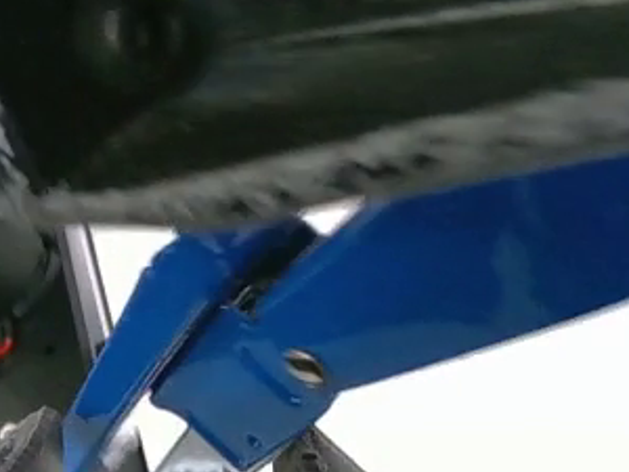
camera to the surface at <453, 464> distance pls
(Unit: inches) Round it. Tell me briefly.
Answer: The camera is separated from the surface at <453, 464> by 11 in.
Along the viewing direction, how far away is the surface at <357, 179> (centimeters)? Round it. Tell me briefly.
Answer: Measured from the camera, the surface at <357, 179> is 4 cm away.
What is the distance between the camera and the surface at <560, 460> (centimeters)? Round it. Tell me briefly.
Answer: In this image, the depth of the surface at <560, 460> is roughly 28 cm.
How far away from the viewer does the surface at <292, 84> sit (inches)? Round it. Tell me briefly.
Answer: The surface at <292, 84> appears at a camera distance of 2 in.
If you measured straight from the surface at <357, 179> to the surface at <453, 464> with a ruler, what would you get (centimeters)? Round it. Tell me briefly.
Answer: From the surface at <357, 179> to the surface at <453, 464> it is 26 cm.
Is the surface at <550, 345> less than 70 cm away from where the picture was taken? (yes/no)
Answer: Yes
